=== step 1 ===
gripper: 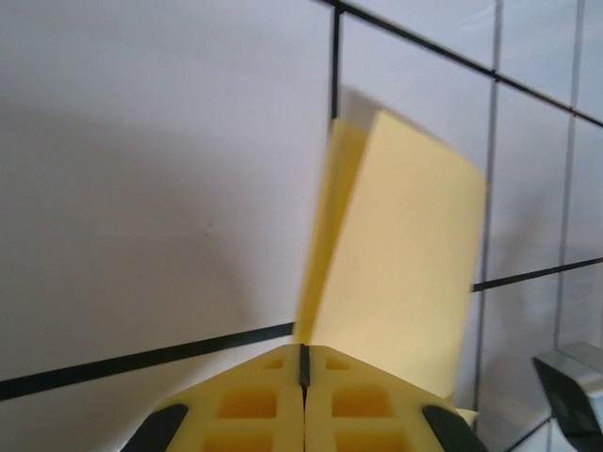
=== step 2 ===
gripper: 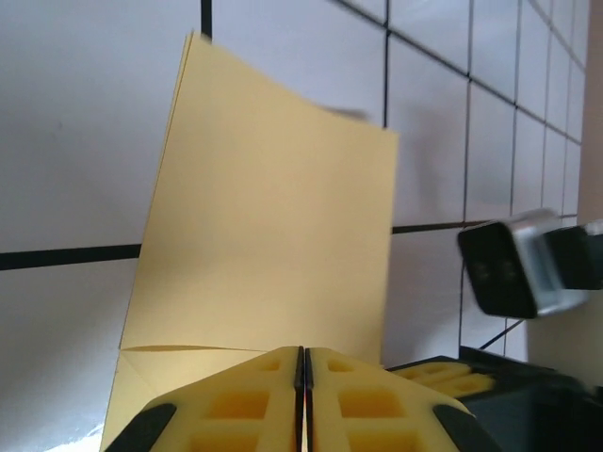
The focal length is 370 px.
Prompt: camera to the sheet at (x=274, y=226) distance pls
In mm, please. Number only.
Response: 139

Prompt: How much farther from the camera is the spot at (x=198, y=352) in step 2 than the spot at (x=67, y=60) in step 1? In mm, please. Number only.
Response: 45

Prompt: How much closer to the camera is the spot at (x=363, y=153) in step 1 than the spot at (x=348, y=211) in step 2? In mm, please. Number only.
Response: 43

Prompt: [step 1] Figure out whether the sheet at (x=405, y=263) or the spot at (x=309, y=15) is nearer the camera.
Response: spot at (x=309, y=15)

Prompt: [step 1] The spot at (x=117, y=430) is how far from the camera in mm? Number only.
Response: 85

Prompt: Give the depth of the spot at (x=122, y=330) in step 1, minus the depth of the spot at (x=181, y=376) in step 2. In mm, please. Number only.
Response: -32

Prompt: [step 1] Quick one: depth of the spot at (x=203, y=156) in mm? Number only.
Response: 93

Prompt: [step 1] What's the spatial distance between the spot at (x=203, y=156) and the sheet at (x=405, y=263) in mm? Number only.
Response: 87

